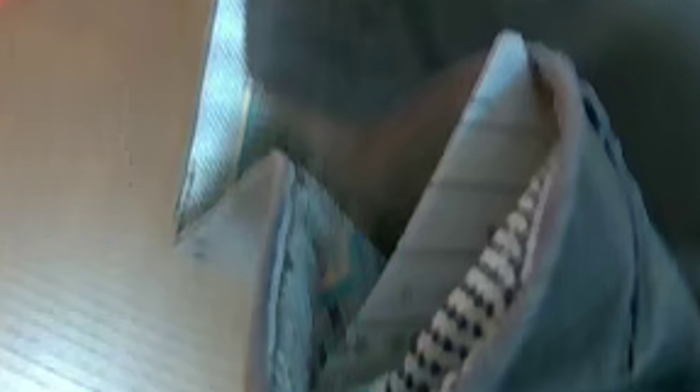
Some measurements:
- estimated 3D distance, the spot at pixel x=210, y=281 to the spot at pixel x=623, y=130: 0.185 m
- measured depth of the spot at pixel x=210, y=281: 0.315 m
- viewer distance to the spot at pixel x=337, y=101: 0.319 m
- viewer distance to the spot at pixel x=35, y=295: 0.303 m
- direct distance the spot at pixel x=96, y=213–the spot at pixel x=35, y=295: 0.040 m
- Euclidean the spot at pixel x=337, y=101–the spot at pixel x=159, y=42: 0.074 m
